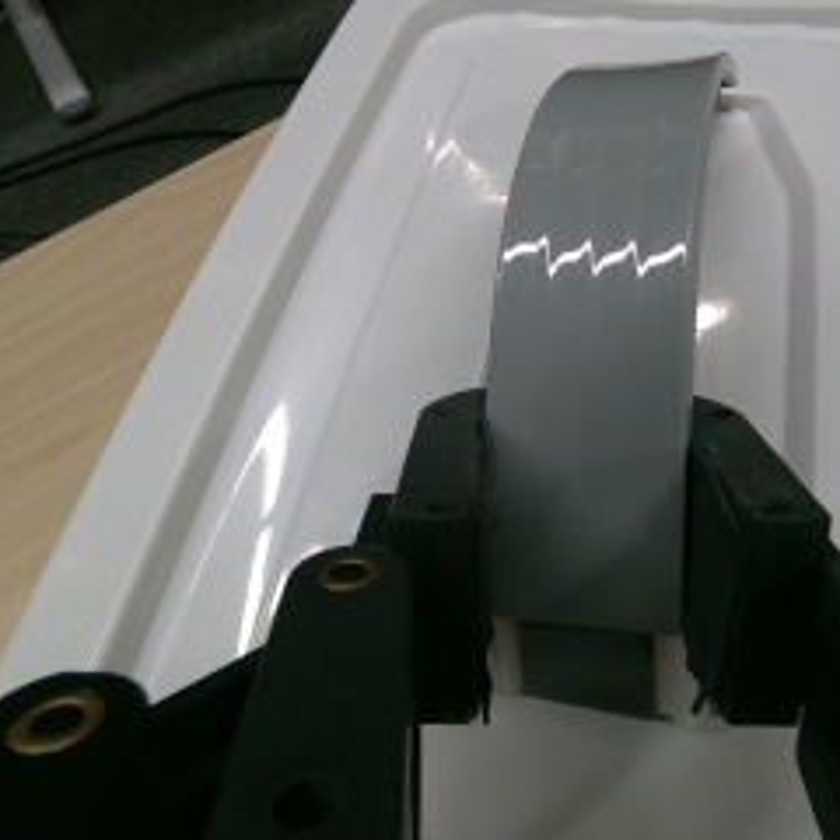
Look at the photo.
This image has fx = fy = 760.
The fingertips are 13.6 centimeters off the tabletop.
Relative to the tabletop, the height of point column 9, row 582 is 0.0 centimeters.
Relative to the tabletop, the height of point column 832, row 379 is 5.9 centimeters.
